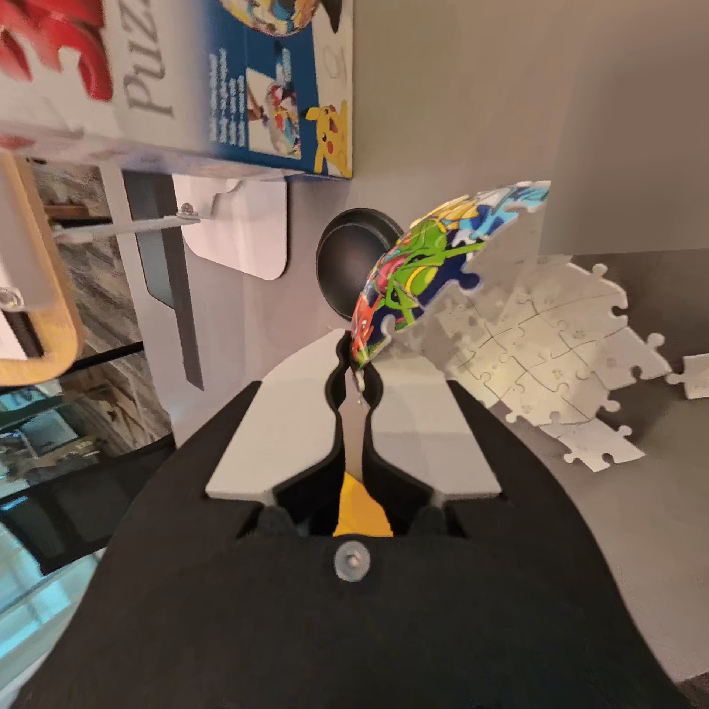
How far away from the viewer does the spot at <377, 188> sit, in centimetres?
Approximately 20.8 centimetres.
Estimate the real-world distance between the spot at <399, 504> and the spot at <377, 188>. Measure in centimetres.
Approximately 20.5 centimetres.
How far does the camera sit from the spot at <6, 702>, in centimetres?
Approximately 297.7 centimetres.
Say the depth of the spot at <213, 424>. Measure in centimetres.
Approximately 7.9 centimetres.
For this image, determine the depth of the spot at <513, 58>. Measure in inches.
Approximately 5.8 inches.
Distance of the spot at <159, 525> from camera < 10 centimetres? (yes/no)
Yes.
